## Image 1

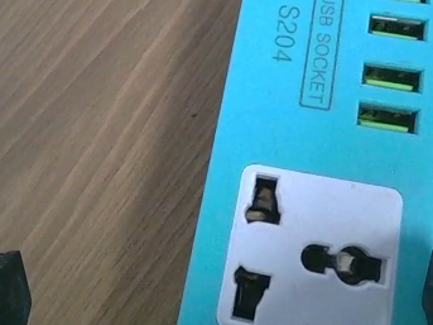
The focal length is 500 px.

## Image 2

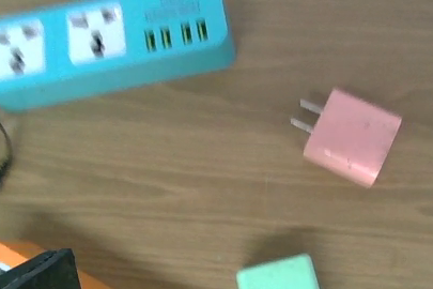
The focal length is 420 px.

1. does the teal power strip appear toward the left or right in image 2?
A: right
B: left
B
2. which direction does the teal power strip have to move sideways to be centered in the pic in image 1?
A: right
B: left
B
